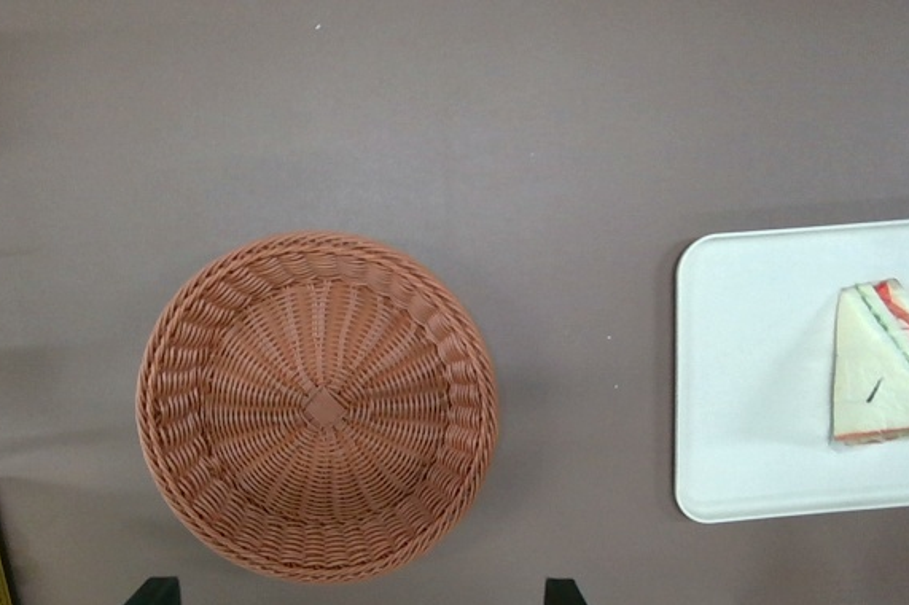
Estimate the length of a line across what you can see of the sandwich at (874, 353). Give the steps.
True size ≈ 14.1 cm
Endpoints: (874, 282), (874, 441)
Size in pixels = 441 - 282 = 159 px
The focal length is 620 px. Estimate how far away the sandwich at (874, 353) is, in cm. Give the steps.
Depth = focal length * true size / size in pixels = 620 * 14.1 / 159 = 55.0 cm
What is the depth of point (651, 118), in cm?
51.8
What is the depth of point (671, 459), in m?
0.576
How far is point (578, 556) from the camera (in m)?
0.592
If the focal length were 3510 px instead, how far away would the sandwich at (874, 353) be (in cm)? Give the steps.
Depth = focal length * true size / size in pixels = 3510 * 14.1 / 159 = 311.3 cm
